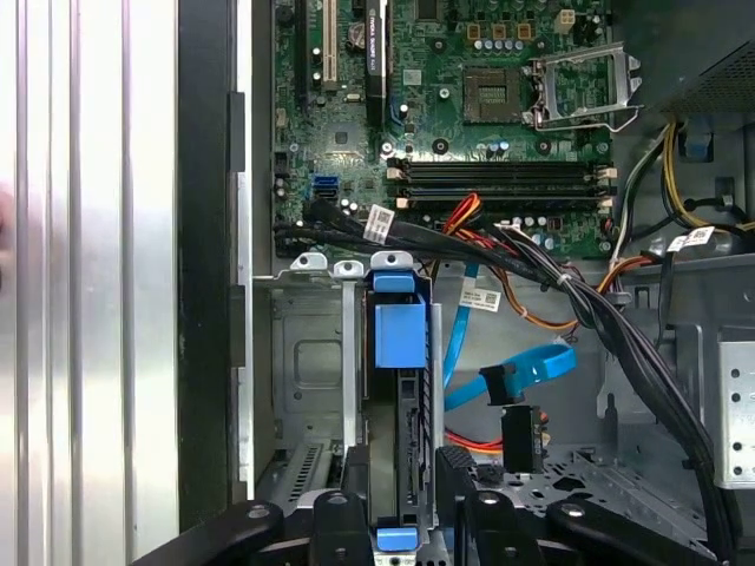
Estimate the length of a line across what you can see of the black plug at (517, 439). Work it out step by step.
Actual size ≈ 1.5 cm
Endpoints: (503, 439), (543, 439)
Apparent size = 543 − 503 = 40 px
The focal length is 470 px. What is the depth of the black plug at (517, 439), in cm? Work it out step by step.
Depth = focal length × actual size ÷ apparent size = 470 × 1.5 ÷ 40 = 17.6 cm
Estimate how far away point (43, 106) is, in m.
0.352
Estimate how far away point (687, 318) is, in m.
0.260
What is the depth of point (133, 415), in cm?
35.0
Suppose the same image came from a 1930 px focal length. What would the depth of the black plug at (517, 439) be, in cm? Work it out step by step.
Depth = focal length × actual size ÷ apparent size = 1930 × 1.5 ÷ 40 = 72.4 cm
